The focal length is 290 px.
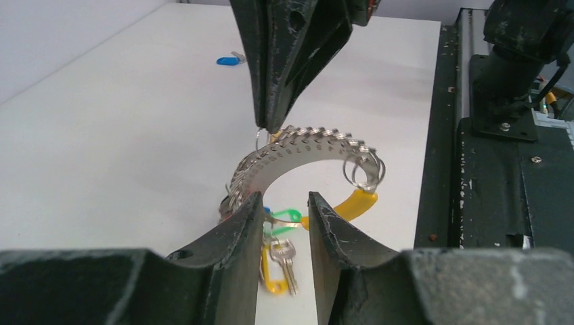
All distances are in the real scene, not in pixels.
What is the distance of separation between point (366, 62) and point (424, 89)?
119mm

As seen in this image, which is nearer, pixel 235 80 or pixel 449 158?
pixel 449 158

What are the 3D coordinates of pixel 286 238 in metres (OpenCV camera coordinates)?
(-0.003, 0.075, 0.296)

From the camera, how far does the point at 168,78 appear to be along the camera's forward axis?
1.745ft

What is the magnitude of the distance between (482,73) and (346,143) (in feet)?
1.151

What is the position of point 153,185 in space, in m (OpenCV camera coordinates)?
(-0.169, 0.026, 0.360)

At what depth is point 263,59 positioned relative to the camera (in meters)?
0.152

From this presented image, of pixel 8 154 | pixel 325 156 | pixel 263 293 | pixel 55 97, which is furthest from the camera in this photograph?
pixel 55 97

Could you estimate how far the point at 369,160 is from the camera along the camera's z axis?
0.542ft

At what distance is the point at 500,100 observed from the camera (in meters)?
0.388

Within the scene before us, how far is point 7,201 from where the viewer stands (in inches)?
14.19

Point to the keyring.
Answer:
(304, 150)

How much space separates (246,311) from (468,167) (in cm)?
33.4

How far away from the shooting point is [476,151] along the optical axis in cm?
35.2

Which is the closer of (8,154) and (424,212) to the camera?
(424,212)

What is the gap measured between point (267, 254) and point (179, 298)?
0.834 ft

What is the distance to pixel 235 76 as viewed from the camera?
0.516 metres

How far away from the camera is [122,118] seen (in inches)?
18.07
